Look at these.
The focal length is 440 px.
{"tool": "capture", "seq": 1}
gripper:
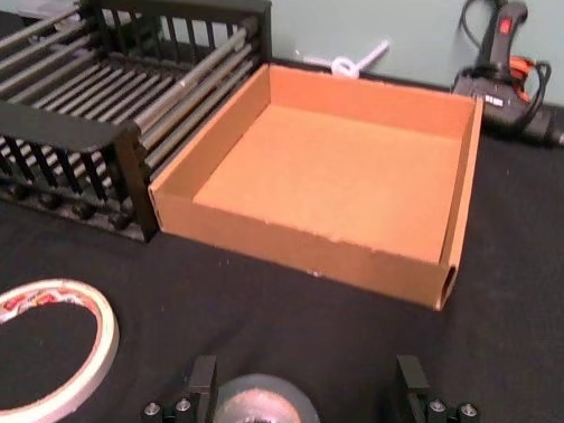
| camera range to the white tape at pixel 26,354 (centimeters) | 25.0 |
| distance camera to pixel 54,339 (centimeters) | 25.6 |
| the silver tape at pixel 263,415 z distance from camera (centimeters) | 21.6 |
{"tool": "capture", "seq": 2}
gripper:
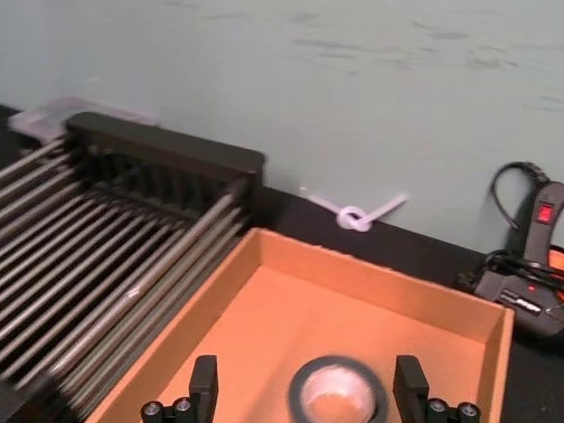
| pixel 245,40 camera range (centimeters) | 40.1 |
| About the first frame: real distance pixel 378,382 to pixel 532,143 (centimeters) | 27.4 |
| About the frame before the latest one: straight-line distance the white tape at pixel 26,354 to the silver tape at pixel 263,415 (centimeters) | 14.3 |
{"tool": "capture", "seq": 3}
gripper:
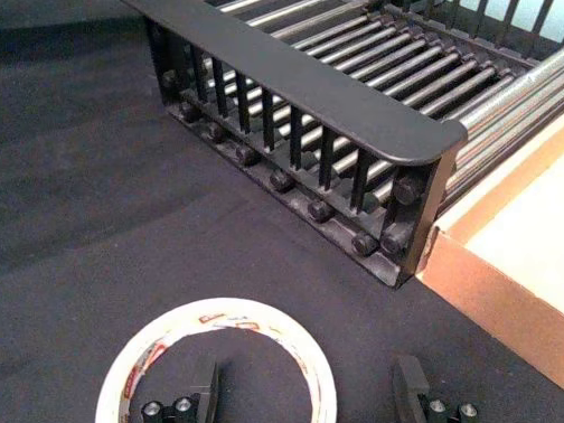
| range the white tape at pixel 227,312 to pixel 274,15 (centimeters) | 23.8 |
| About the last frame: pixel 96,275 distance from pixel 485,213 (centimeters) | 20.2 |
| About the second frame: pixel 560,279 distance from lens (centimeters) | 29.5 |
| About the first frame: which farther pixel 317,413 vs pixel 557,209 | pixel 557,209 |
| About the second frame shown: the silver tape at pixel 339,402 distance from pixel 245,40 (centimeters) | 31.0 |
